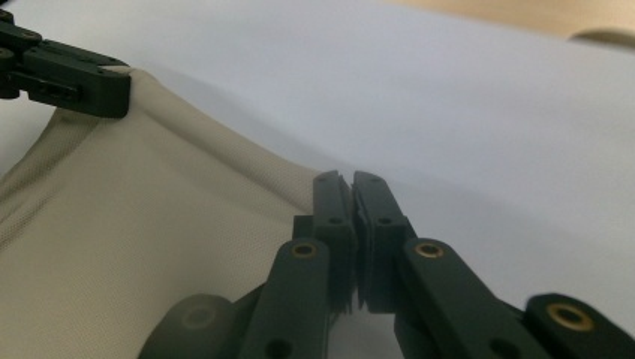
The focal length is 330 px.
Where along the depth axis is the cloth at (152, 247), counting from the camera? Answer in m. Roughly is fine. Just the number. 0.14
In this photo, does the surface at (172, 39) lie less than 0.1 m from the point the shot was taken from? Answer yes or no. no
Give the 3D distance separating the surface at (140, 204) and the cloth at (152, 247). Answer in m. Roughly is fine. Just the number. 0.03
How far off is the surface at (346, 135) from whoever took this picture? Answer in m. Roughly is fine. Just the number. 0.17
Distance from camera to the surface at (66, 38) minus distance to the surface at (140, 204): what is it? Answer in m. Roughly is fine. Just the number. 0.13
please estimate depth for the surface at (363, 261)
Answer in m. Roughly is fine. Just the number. 0.08
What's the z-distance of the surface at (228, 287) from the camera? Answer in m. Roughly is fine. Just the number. 0.12
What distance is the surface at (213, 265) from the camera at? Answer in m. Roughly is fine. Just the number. 0.13
